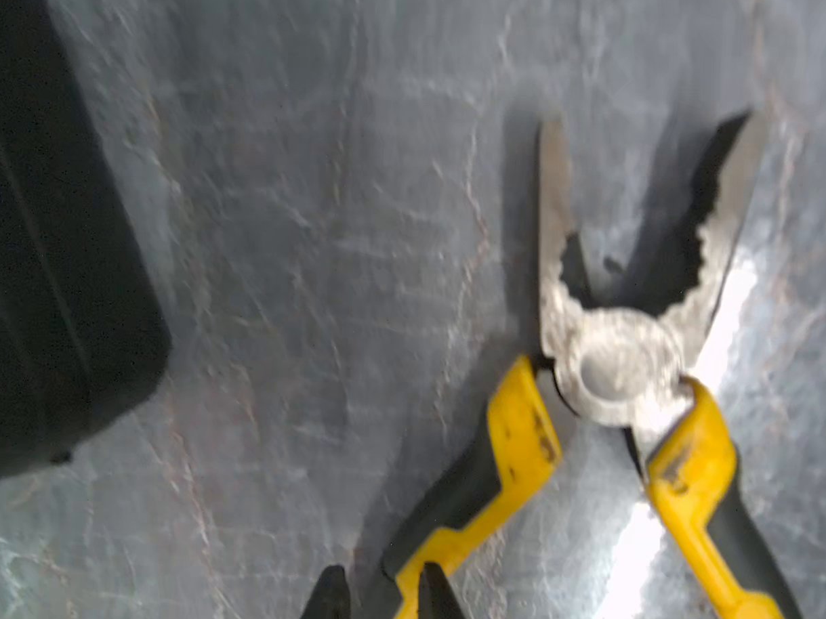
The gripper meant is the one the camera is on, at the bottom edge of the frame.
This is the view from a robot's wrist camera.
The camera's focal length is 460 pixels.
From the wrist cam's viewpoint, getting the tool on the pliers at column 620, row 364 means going up.
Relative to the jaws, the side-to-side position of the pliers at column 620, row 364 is 4.2cm right.
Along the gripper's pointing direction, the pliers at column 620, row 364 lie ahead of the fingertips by 1.1cm.
